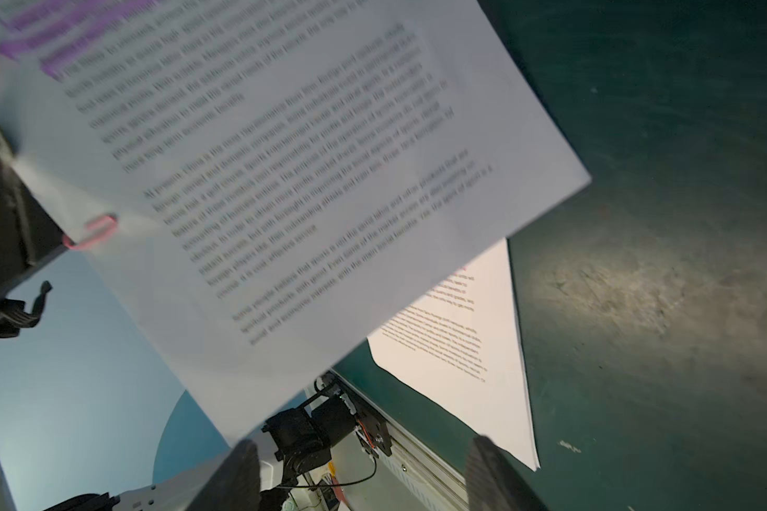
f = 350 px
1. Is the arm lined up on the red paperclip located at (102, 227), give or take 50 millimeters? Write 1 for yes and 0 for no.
0
